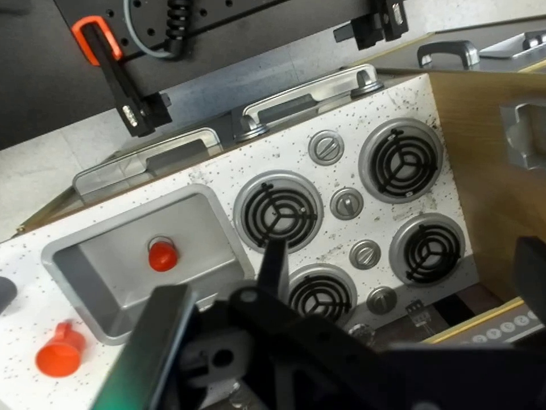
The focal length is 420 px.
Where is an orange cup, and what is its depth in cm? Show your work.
Location: (58, 359)
Endpoints: (47, 341), (79, 365)
Apparent span = sqrt((79 - 47)^2 + (365 - 341)^2) = 40 px
Actual span ≈ 5.3 cm
Distance = focal length * actual span / apparent span = 420 * 5.3 / 40 = 55.6 cm
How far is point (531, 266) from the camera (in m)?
0.147
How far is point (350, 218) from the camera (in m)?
0.701
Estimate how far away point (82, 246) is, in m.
0.629
